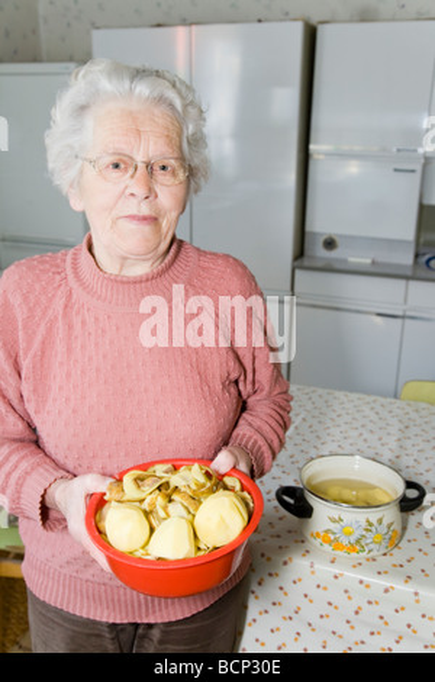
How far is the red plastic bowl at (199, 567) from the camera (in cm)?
67.2
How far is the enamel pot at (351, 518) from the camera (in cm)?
96.3
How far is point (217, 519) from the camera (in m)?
0.688
